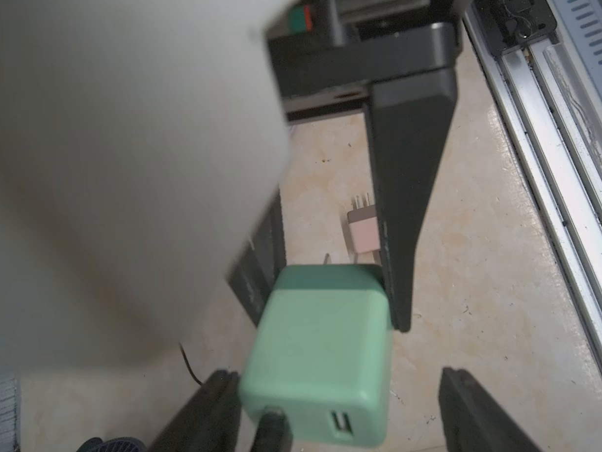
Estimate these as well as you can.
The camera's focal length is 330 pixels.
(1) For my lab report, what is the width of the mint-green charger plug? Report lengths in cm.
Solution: 3.9 cm
